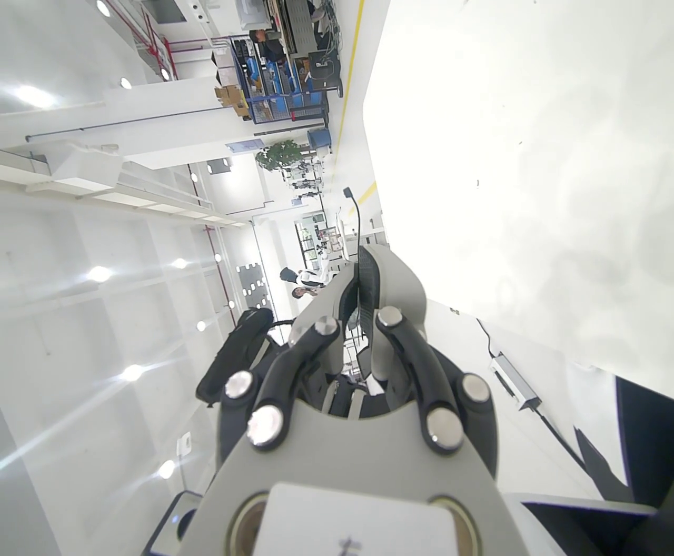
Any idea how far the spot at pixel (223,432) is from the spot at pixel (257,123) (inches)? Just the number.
214.1
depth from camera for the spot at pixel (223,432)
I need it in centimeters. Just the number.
6.2
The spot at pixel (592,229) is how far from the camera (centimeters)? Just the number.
20.2
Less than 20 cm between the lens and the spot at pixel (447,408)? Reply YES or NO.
YES
